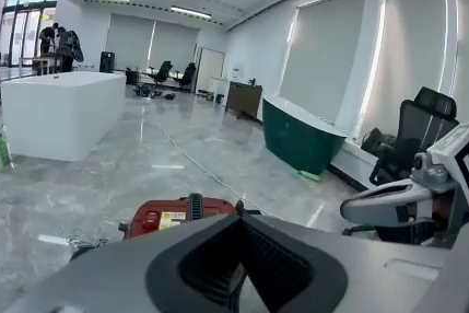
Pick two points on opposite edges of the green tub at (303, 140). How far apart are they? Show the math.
True size: about 97.6 cm
Opposite edges: (262, 116), (332, 158)
Size in the image = sqrt((332 - 262)^2 + (158 - 116)^2) = 82 px
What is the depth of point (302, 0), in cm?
255.3
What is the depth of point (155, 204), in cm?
37.3
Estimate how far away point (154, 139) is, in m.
1.661
